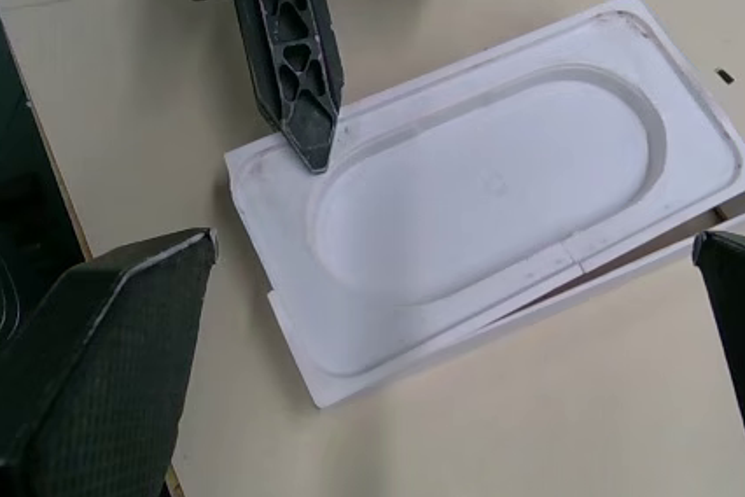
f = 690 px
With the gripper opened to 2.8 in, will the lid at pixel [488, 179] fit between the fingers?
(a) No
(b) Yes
(a)
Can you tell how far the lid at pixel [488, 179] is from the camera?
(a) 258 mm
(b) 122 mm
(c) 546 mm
(a)
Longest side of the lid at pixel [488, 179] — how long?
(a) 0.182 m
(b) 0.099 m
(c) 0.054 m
(a)
